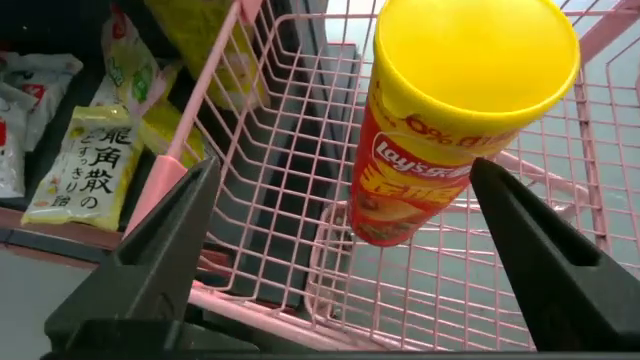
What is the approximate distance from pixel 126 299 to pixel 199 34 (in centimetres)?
42.3

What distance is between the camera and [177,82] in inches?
20.69

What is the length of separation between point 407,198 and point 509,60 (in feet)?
0.282

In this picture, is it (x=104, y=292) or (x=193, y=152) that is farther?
(x=193, y=152)

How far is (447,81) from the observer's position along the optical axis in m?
0.106

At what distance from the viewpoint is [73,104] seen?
54.6 centimetres

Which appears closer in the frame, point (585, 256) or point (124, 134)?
point (585, 256)

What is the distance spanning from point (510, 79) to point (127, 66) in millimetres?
343

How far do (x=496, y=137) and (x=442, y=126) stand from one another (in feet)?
0.066

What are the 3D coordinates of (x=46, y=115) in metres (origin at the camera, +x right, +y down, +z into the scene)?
(-0.445, -0.107, 0.527)

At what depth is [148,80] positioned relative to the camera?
0.290 metres

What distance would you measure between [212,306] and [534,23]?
20.3 cm

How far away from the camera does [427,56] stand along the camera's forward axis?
0.358 ft

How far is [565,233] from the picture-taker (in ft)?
0.271

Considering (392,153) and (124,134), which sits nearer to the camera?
(392,153)

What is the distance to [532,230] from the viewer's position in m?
0.083

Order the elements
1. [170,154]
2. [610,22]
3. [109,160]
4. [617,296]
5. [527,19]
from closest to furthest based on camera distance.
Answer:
[617,296]
[527,19]
[170,154]
[610,22]
[109,160]

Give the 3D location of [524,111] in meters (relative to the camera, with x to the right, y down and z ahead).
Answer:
(0.063, -0.021, 0.100)

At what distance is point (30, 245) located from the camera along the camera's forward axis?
921mm

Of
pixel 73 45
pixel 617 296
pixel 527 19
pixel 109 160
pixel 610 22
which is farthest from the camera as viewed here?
pixel 73 45

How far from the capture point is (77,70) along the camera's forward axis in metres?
0.580

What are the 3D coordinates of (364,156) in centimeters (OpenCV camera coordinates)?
(2.3, -1.3, 17.1)

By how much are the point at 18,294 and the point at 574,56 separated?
1348 millimetres
